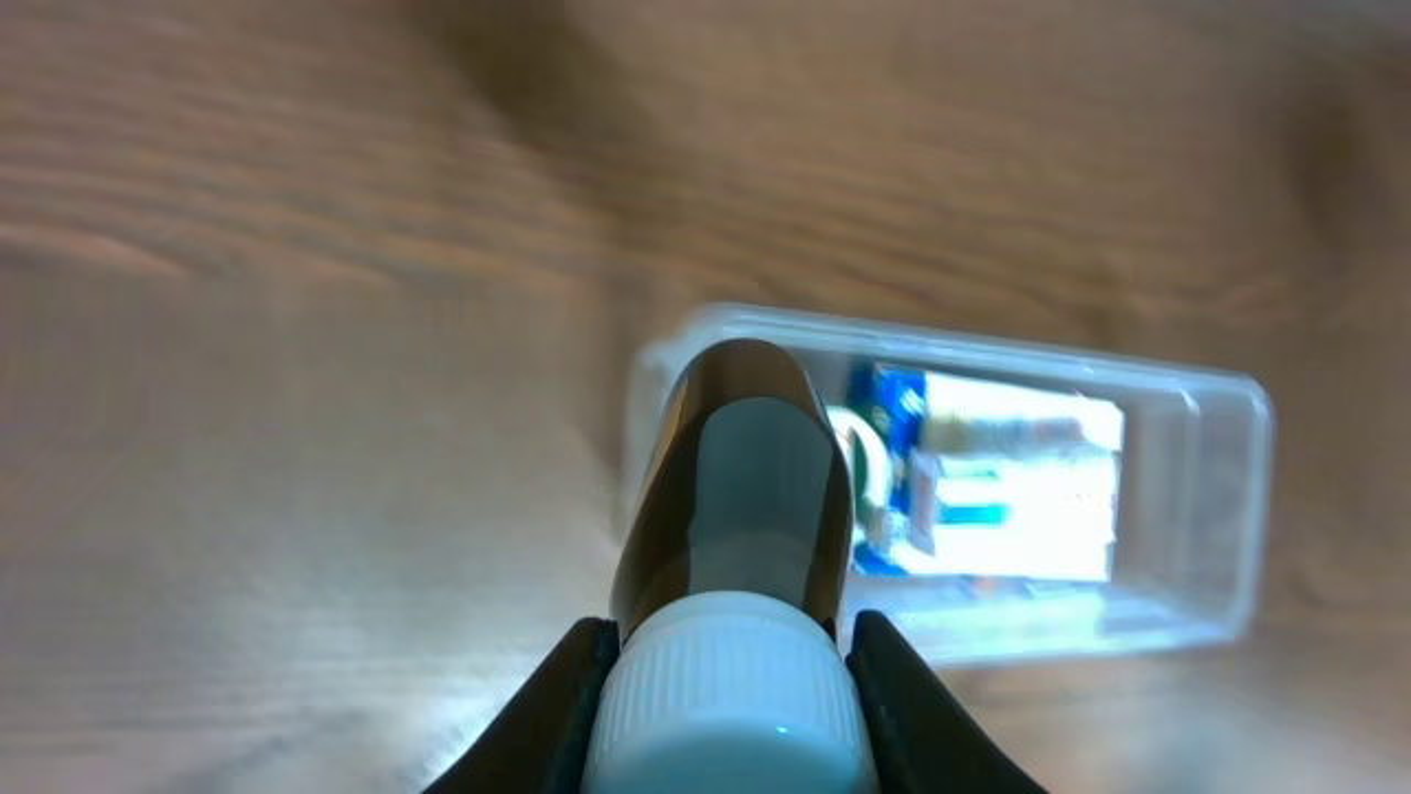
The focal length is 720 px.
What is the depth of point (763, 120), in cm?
36.0
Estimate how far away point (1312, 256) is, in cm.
52.5
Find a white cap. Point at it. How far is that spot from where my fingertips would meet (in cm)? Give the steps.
Where the fingertips would meet: at (704, 652), depth: about 9.5 cm
White cap: at (728, 709), depth: about 6.8 cm
Ahead = object depth - fingertip depth = 6.8 - 9.5 = -2.7 cm
Right of the fingertips: about 0.3 cm
Down from the fingertips: about -0.4 cm
Total distance = sqrt(ahead^2 + right^2 + down^2) = sqrt((-2.7)^2 + 0.3^2 + (-0.4)^2) = 2.7 cm
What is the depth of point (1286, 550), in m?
0.530
